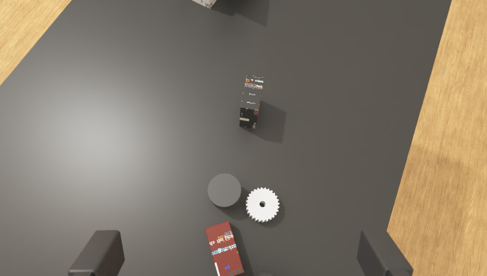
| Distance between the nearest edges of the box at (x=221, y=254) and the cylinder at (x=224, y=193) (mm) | 17 |
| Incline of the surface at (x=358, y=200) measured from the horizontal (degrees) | 0 |
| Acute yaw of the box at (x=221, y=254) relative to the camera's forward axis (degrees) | 23 |
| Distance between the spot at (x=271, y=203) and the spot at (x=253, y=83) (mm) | 163 |
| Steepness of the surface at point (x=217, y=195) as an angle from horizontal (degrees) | 0 |
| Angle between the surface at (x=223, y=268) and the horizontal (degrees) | 0 |
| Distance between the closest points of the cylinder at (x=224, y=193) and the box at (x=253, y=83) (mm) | 82 |
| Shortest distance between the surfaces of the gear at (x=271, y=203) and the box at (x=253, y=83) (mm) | 92 |
